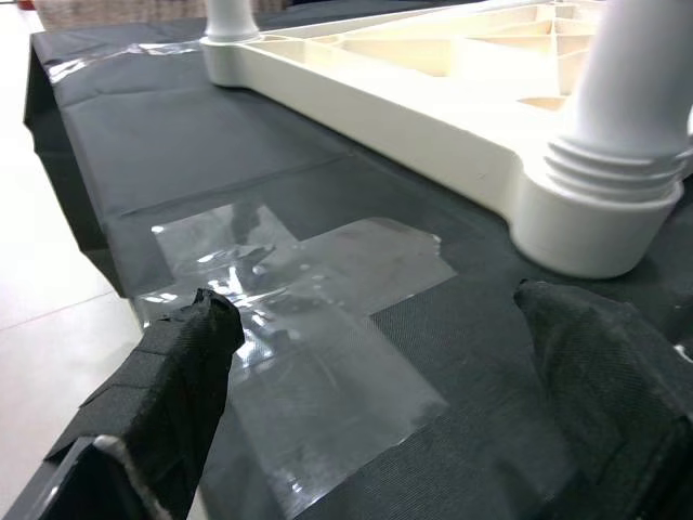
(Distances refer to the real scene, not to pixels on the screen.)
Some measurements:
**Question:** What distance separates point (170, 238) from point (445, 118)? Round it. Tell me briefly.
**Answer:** Around 6 inches.

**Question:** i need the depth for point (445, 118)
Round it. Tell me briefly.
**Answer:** Roughly 9 inches from the viewpoint.

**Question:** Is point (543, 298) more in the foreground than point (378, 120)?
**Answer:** yep

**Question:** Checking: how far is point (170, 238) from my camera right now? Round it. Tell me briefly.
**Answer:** Roughly 8 inches.

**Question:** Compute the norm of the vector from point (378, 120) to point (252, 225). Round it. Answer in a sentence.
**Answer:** It's about 4 inches.

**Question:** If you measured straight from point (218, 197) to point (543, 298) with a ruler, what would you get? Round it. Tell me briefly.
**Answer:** approx 7 inches

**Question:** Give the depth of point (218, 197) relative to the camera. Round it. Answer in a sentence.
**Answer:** I'd say 9 inches.

